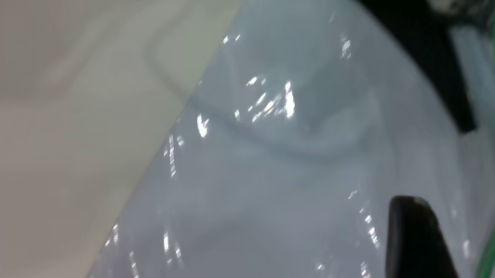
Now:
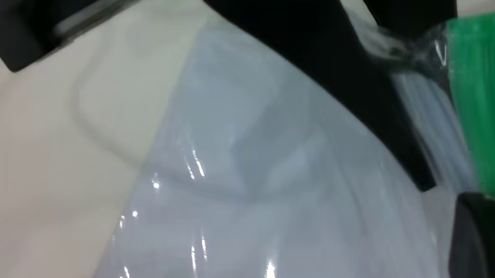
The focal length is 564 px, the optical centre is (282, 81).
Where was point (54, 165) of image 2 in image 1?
[144, 128]
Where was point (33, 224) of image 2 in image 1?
[123, 182]
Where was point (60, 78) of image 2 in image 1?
[152, 45]
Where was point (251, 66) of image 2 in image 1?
[341, 42]
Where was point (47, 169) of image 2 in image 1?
[138, 131]
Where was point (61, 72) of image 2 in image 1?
[154, 39]
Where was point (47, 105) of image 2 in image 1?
[140, 70]
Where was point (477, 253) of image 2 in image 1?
on the gripper
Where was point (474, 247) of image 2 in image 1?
on the gripper
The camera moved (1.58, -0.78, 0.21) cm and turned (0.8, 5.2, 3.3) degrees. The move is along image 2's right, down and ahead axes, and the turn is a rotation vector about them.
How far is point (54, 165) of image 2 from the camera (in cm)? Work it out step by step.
In image 1: (144, 128)
Lens distortion: small
Corrected for the turn = (144, 128) rotated by (-0.8, -5.2, -3.3) degrees = (91, 147)
Shift in x = 91 − 54 = 37 px
Pixels from centre = 91 − 282 = -191 px
Depth = (focal length × move right − pixels from centre × move ahead) / shift = (564 × 1.58 − (-191) × 0.21) / 37 = (891.12 − (-40.11)) / 37 = 931.23 / 37 = 25.2 cm
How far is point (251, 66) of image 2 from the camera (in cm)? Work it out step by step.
In image 1: (341, 42)
Lens distortion: small
Corrected for the turn = (341, 42) rotated by (-0.8, -5.2, -3.3) degrees = (287, 48)
Shift in x = 287 − 251 = 36 px
Pixels from centre = 287 − 282 = 5 px
Depth = (focal length × move right − pixels from centre × move ahead) / shift = (564 × 1.58 − 5 × 0.21) / 36 = (891.12 − 1.05) / 36 = 890.07 / 36 = 24.7 cm
